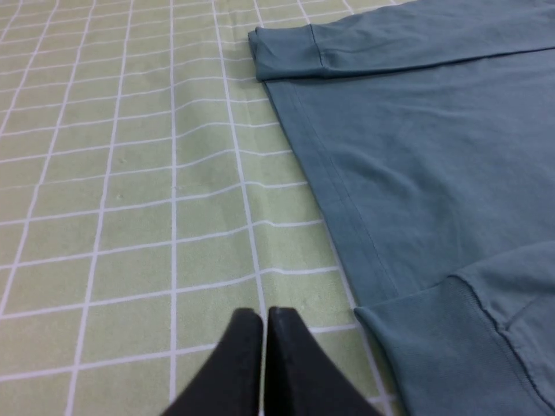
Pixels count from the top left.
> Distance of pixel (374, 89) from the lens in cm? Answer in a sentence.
It's about 42.9 centimeters away.
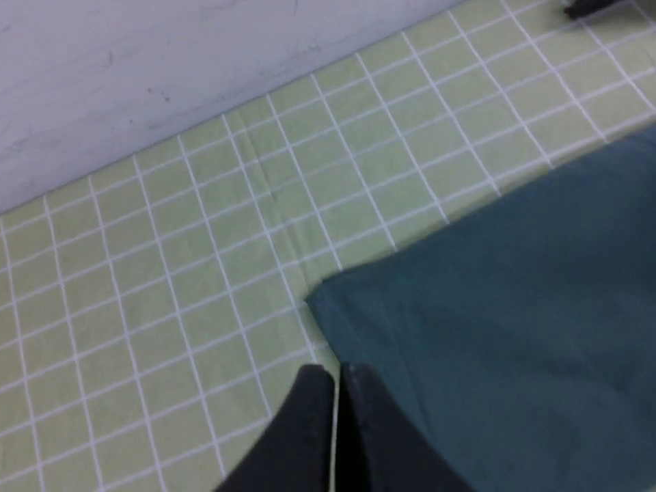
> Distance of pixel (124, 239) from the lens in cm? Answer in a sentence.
It's about 56.6 centimeters away.
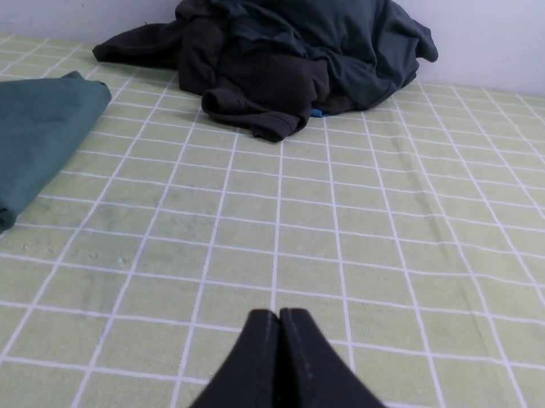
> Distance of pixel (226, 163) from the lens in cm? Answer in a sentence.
It's about 48.5 centimeters away.
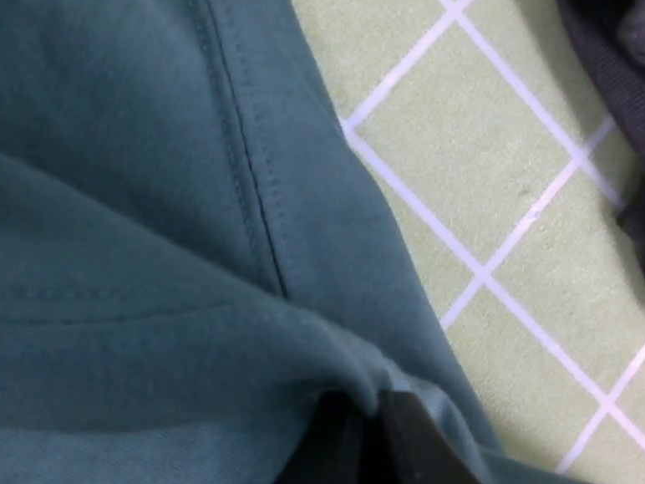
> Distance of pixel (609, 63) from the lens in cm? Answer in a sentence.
It's about 17.3 centimeters away.
